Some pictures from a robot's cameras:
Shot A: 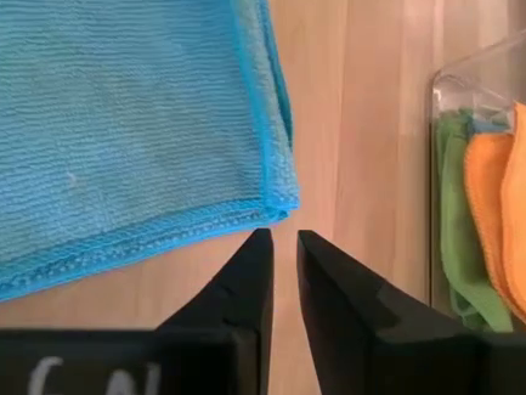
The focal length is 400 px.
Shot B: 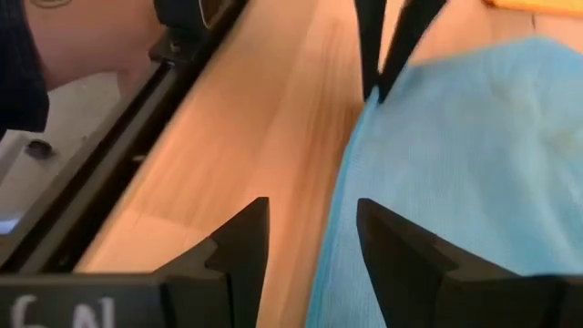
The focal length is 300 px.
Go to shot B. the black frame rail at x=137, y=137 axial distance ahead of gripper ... 4cm
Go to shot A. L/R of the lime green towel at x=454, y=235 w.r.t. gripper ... right
